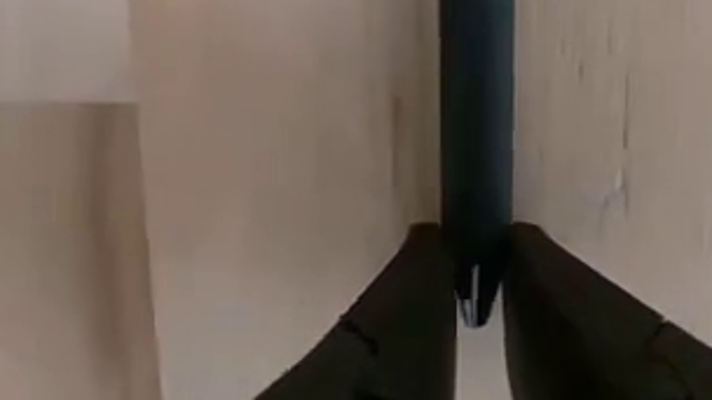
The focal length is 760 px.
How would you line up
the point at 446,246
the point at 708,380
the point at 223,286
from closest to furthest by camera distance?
the point at 708,380
the point at 446,246
the point at 223,286

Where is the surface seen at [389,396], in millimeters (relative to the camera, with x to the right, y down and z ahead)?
(3, 15, 61)

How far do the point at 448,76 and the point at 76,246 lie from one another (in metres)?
0.066

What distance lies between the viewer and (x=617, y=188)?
0.345 ft

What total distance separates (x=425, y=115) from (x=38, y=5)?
0.198 feet

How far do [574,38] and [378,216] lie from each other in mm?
38

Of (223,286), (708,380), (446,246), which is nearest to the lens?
(708,380)

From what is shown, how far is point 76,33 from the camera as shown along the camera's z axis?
0.115 meters

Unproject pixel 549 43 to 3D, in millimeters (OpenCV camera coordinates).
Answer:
(27, -22, 101)

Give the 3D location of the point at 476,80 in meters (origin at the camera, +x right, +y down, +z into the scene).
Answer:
(0.016, -0.016, 0.099)

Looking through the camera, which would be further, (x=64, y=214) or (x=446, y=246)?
(x=64, y=214)

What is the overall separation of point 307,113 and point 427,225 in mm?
24

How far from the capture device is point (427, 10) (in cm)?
10.3

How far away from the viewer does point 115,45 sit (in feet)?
0.374

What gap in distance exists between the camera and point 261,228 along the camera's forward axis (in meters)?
0.118

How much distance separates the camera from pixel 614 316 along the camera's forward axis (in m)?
0.074

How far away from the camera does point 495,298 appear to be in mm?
110

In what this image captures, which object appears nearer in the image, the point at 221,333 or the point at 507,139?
the point at 507,139

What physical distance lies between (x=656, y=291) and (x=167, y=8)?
3.24 inches

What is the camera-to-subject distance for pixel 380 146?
110 millimetres

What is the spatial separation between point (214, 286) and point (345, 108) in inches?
1.41

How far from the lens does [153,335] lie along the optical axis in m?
0.127
